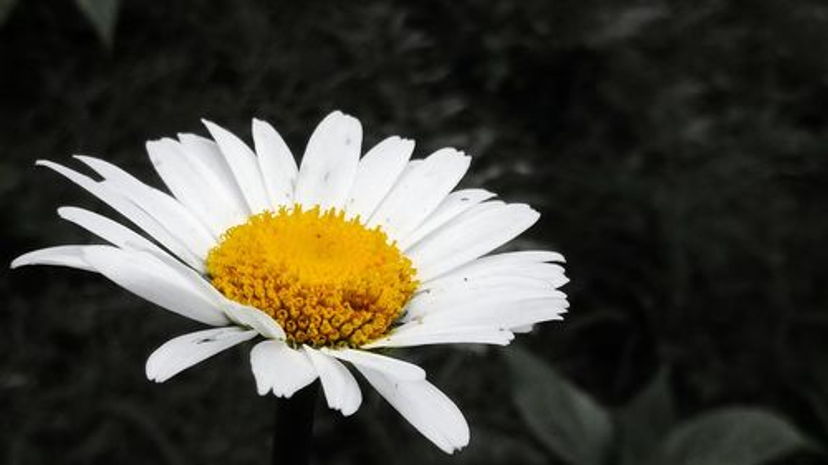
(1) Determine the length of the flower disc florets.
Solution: Roughly 0.8 inches.
